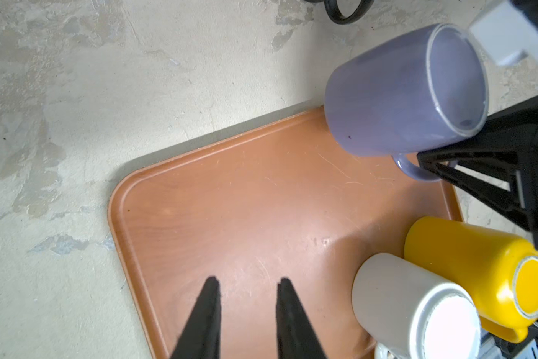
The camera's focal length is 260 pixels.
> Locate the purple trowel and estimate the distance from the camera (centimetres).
No purple trowel visible
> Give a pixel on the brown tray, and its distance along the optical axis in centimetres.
column 223, row 202, 25.3 centimetres
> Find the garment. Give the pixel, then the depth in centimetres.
Not in frame
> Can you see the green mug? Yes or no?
No
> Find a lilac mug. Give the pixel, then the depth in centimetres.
column 381, row 104, 19.1 centimetres
